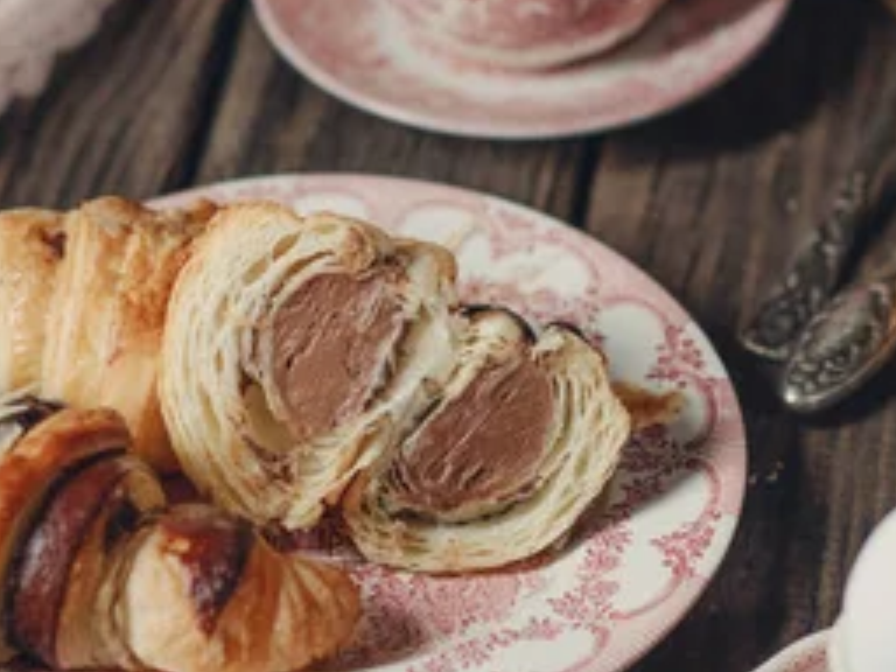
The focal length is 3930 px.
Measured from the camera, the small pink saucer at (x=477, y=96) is 1.056 metres away.
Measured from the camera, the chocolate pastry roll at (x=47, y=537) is 0.876 metres away.
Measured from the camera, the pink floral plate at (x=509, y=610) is 0.903 metres away.
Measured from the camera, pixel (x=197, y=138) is 1.081 metres away.
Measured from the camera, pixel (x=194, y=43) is 1.108 metres away.
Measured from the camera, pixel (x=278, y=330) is 0.913 metres away.
